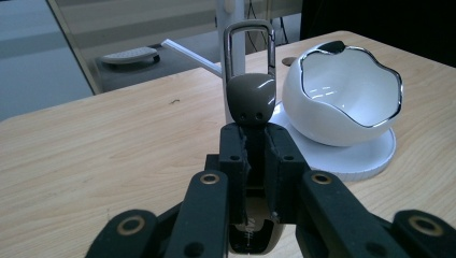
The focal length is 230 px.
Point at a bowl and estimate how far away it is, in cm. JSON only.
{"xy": [344, 102], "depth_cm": 32.8}
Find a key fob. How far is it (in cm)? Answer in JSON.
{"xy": [251, 99], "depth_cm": 11.0}
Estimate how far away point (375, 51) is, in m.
0.53
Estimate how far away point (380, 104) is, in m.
0.29
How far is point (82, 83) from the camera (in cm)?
129.2
